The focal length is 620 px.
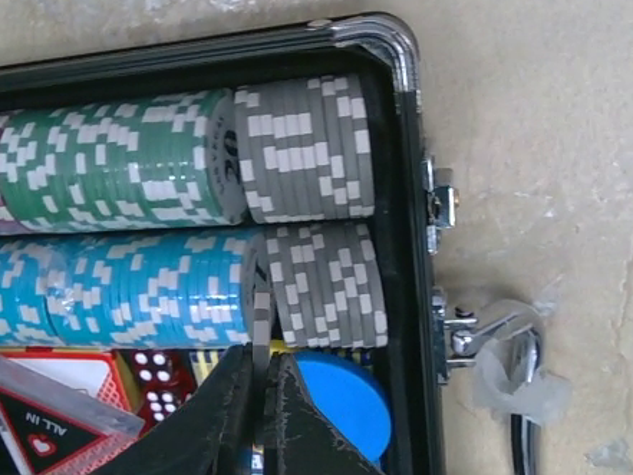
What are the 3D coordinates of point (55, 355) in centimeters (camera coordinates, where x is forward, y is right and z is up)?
(23.2, -10.1, -4.5)

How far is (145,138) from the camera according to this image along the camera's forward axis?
16.7 cm

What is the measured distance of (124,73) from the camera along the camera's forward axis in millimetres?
170

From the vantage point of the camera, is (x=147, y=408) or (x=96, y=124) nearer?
(x=96, y=124)

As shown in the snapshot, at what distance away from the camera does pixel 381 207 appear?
0.540 feet

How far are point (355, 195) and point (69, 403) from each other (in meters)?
0.149

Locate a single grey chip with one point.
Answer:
(260, 317)

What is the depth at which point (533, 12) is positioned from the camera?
0.578 ft

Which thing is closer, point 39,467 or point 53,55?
point 53,55

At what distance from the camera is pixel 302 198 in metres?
0.163

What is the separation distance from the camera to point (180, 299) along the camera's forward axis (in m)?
0.186

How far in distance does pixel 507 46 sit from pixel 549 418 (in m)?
0.129

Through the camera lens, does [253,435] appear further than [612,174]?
No

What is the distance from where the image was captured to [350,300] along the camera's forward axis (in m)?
0.174

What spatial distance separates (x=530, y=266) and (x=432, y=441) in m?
0.067

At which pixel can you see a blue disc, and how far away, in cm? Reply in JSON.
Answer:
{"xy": [353, 396], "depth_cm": 19.6}

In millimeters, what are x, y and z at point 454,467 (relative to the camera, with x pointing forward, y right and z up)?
(252, 56, -95)

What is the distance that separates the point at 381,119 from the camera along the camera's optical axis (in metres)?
0.157

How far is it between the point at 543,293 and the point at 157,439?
0.161 meters
